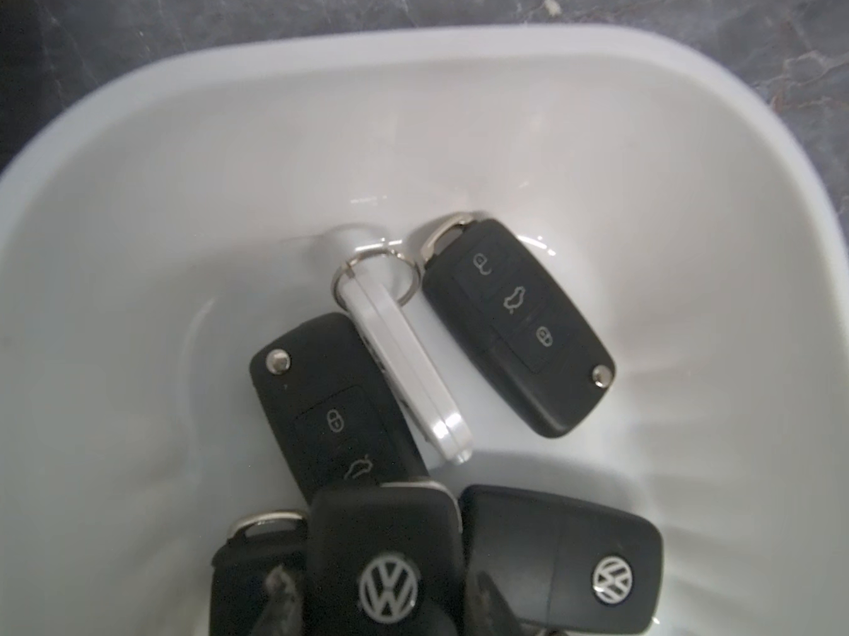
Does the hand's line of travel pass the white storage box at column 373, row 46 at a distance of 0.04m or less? no
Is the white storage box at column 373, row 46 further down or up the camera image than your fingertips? The white storage box at column 373, row 46 is further up in the camera image.
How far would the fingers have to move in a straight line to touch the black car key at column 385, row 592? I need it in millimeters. Estimated at 13mm.
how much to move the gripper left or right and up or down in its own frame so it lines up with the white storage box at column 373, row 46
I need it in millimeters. Shift 2mm to the left and 100mm up.
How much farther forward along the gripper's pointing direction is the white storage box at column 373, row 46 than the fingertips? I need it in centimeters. Close to 2.9cm.
